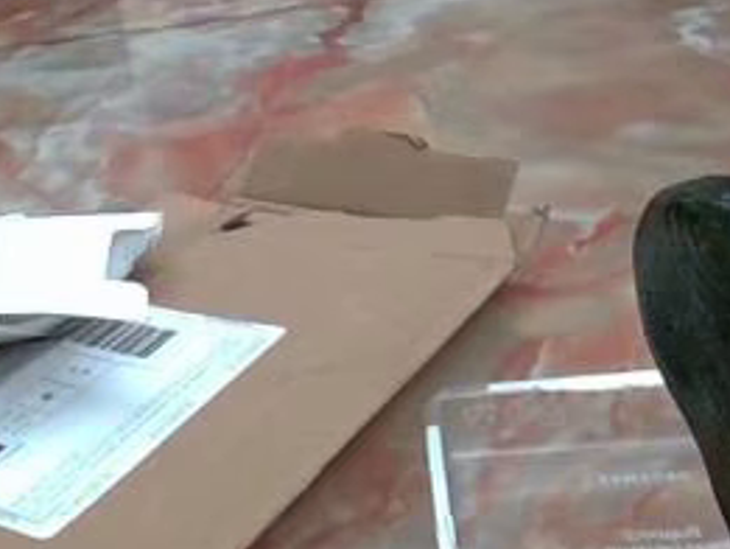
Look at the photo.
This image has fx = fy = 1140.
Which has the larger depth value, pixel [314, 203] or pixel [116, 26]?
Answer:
Pixel [116, 26]
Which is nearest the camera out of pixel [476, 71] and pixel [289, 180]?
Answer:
Pixel [289, 180]
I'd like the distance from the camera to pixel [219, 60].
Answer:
61.4 cm
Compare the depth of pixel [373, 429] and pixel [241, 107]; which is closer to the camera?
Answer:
Pixel [373, 429]
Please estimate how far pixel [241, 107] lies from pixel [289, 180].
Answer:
12.5 cm
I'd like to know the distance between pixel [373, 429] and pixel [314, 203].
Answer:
13.4 cm
